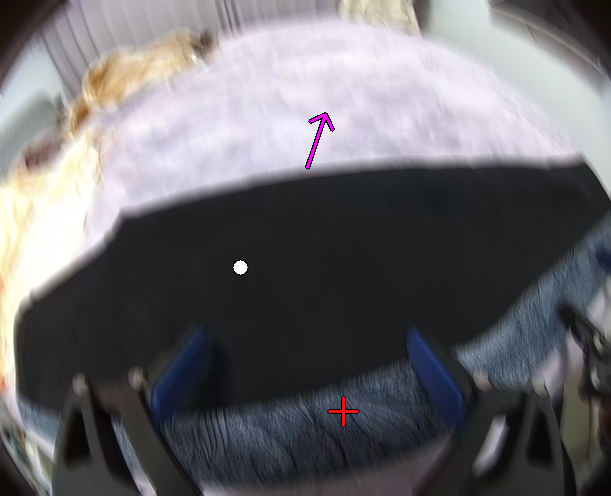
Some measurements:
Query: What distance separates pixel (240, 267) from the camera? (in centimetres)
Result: 13
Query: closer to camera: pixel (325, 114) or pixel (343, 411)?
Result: pixel (343, 411)
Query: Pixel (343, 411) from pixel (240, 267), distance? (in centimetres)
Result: 9
